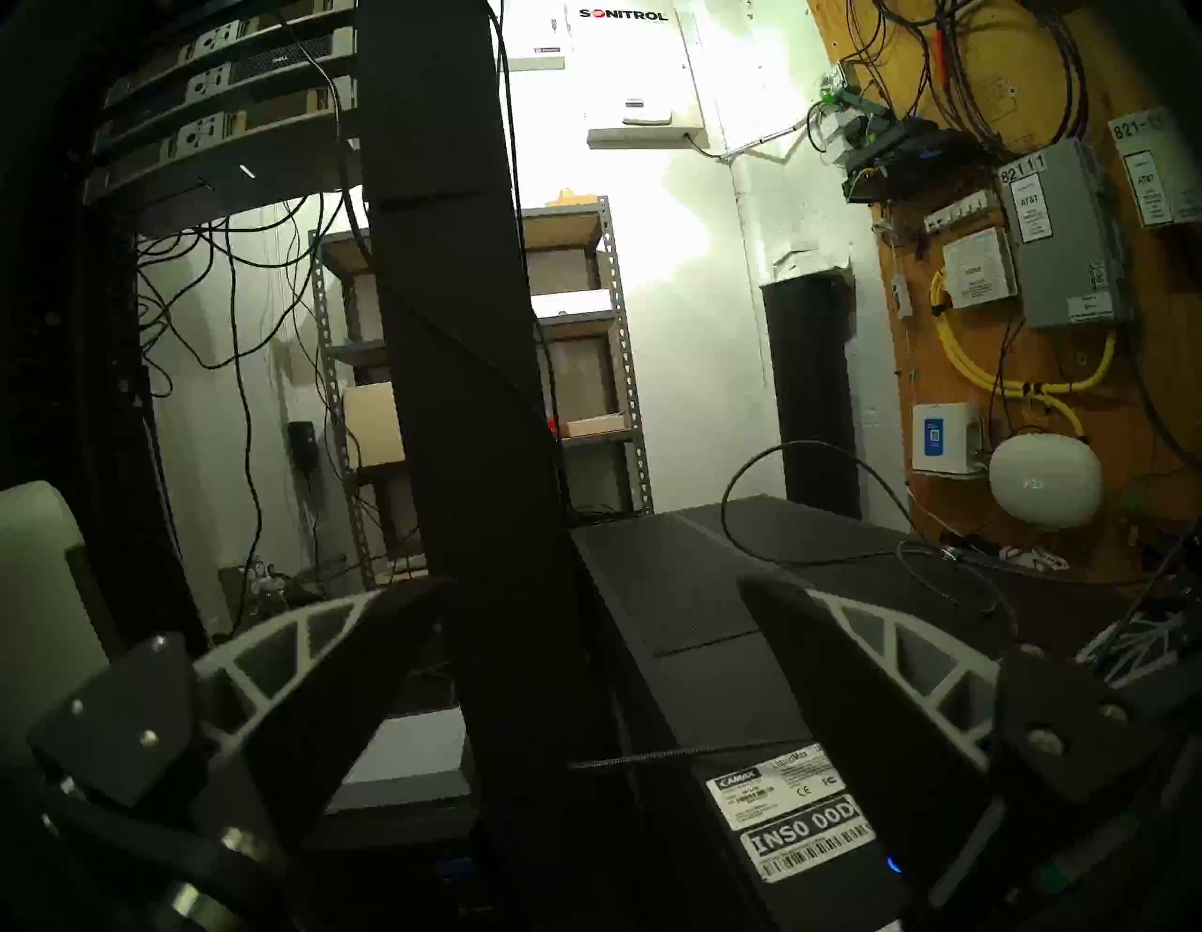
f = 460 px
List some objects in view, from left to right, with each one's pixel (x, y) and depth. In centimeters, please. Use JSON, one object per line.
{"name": "cardboard box", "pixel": [370, 415], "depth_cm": 131.6}
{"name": "metal shelving unit", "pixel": [589, 228], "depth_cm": 150.4}
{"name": "white box", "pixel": [636, 82], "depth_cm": 162.3}
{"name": "white box", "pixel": [946, 438], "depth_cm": 118.1}
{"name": "white box", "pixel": [978, 267], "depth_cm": 97.4}

